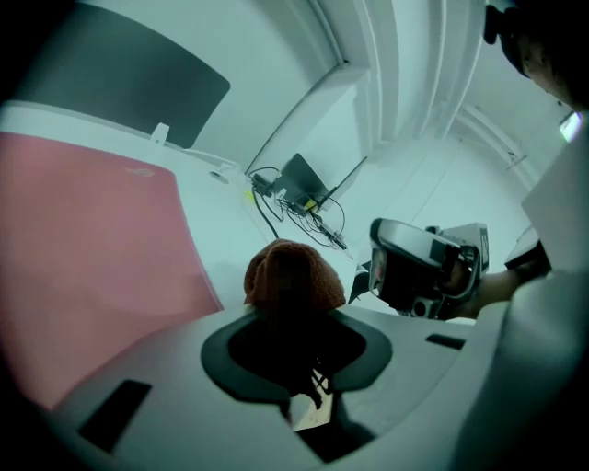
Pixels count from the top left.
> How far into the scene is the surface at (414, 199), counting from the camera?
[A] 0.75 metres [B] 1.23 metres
B
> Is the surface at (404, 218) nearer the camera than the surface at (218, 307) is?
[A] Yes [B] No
B
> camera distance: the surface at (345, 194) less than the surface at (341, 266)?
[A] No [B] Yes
A
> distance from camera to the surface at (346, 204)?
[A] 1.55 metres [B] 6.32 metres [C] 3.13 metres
A
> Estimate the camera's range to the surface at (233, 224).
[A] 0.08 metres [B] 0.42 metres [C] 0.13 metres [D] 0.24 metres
D
